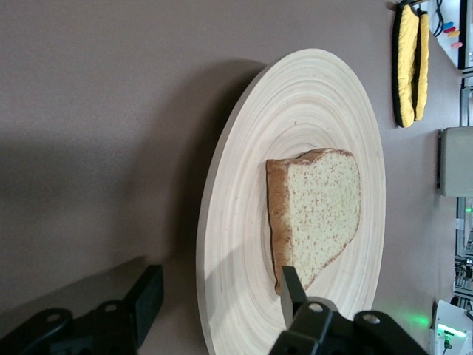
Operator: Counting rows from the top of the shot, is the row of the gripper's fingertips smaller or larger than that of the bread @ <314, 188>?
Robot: larger
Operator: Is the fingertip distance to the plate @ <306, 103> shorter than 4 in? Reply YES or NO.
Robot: NO
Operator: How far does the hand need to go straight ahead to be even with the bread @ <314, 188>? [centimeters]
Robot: 9.2 cm
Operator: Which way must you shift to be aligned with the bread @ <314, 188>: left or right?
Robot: right
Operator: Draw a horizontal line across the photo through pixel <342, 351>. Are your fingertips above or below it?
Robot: above
